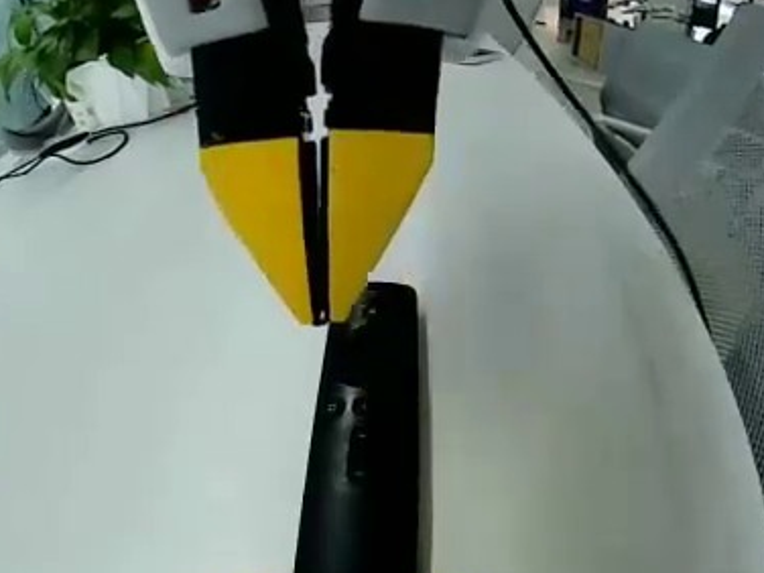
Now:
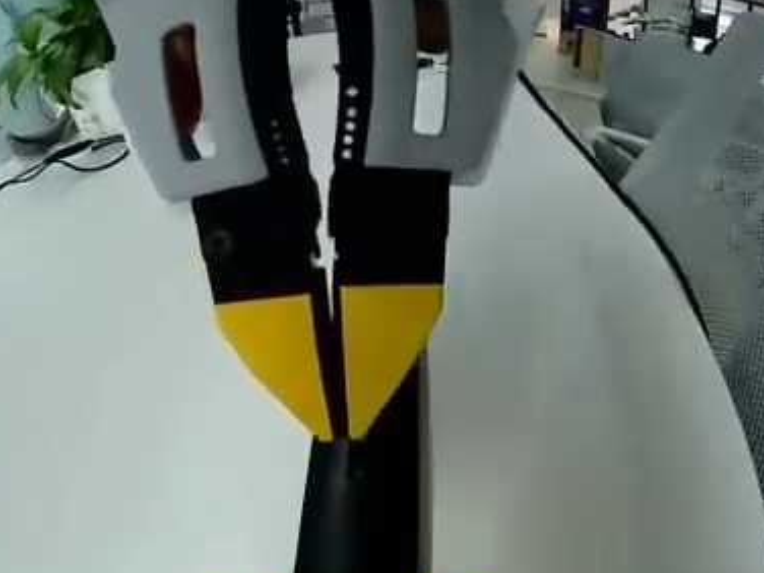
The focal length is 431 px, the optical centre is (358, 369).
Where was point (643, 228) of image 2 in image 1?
[645, 217]
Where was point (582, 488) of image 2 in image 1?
[584, 485]
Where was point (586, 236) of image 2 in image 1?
[588, 225]
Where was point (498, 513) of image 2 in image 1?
[499, 510]
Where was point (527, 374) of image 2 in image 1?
[528, 368]
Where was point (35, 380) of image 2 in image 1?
[32, 379]
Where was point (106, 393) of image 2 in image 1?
[102, 390]
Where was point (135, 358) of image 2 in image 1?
[131, 354]
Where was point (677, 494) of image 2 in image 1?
[680, 491]
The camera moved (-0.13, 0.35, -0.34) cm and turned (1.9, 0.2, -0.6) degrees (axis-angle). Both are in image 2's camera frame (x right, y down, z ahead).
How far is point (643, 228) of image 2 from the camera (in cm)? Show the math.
In image 1: (645, 217)
Lens distortion: too large to triangulate
Estimated depth ≈ 24.6 cm
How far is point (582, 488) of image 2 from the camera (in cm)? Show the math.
In image 1: (584, 485)
Lens distortion: too large to triangulate
Estimated depth ≈ 14.2 cm
